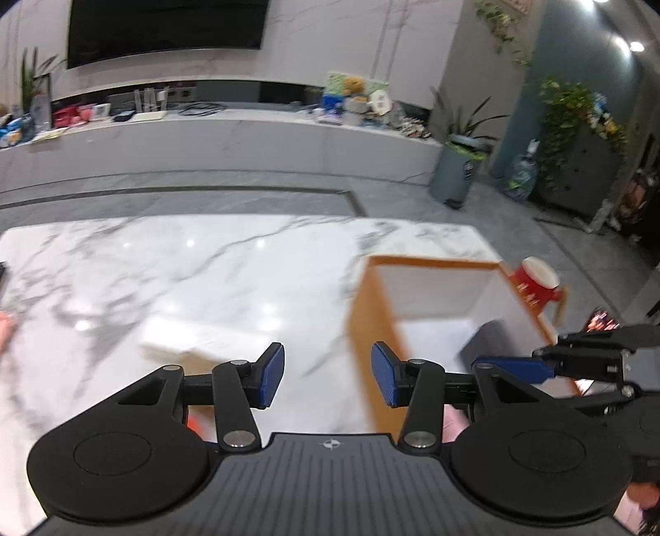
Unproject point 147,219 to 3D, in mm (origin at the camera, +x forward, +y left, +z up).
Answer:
(515, 358, 110)

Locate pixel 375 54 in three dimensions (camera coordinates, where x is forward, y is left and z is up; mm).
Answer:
(1484, -272, 1339)

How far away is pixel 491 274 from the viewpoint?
41.3 centimetres

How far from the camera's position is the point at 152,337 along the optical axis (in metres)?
0.342

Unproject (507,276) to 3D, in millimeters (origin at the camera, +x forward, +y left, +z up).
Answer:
(389, -255, -2)

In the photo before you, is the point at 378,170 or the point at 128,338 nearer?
the point at 128,338

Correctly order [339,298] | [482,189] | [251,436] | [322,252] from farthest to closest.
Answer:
[482,189] > [322,252] > [339,298] > [251,436]

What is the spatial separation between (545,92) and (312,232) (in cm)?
246.9

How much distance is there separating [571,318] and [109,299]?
1758 mm

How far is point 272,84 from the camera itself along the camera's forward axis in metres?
1.549

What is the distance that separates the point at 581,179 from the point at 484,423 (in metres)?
3.199

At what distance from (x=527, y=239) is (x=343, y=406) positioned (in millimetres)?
1922

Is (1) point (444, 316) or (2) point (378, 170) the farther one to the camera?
(2) point (378, 170)

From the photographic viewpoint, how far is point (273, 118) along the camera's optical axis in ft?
4.905

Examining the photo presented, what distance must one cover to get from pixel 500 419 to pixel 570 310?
1.698m

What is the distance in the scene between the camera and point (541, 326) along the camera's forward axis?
32.1cm

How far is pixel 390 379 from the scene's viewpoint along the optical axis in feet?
0.357

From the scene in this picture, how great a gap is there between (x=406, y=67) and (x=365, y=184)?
84.5 centimetres

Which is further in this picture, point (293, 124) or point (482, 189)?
point (482, 189)

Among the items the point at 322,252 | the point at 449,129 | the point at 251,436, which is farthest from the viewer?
the point at 449,129

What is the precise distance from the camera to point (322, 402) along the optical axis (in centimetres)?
33.3

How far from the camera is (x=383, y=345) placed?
5.53 inches

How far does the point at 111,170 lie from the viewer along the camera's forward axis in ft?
4.400
